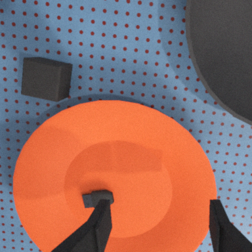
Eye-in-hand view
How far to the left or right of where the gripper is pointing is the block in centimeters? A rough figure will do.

9 cm to the left

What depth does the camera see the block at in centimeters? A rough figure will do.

20 cm

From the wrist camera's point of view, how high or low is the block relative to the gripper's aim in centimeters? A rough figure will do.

8 cm up

